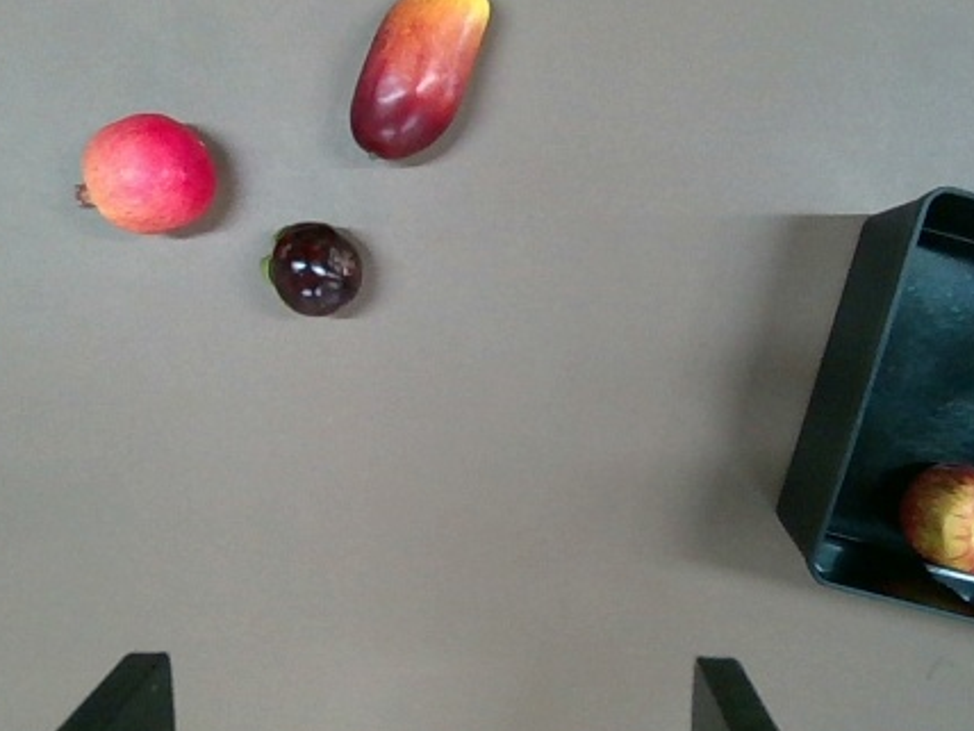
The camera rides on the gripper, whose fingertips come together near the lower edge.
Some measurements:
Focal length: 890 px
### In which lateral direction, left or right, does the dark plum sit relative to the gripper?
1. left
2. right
1

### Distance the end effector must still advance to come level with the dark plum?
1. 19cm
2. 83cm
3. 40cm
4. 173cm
3

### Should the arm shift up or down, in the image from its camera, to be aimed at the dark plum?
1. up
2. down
1

